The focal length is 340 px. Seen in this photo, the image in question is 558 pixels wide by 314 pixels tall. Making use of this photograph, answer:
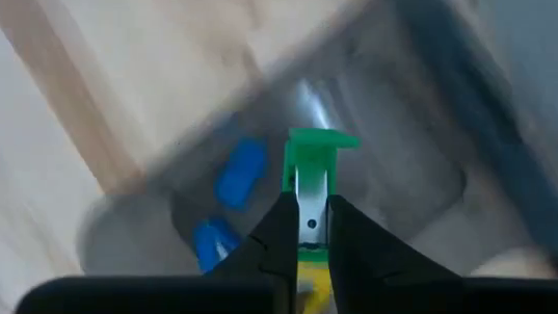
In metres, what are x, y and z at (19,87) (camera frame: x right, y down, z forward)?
(-0.176, -0.047, 0.226)

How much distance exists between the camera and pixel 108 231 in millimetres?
229

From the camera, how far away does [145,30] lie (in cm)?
22.3

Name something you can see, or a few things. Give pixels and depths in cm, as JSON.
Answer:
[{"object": "small green plastic-handled staple remover", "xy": [311, 169], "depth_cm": 10.7}]

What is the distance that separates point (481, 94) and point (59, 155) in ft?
0.93

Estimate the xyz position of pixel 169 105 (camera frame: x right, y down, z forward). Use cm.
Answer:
(-7.3, -3.4, 22.5)

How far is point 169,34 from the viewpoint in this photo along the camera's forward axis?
0.22 meters

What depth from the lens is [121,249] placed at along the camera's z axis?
230 millimetres

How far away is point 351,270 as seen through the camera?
2.88 inches

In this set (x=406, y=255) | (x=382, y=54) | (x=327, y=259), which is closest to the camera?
(x=406, y=255)

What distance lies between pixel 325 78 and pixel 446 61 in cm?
7.9

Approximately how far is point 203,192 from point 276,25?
12.1cm

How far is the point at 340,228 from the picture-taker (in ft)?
0.27

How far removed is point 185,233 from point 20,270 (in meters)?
0.12

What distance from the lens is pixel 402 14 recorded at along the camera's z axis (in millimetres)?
218

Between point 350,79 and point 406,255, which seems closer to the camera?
point 406,255

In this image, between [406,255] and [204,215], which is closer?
[406,255]

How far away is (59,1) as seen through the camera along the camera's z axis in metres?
0.22
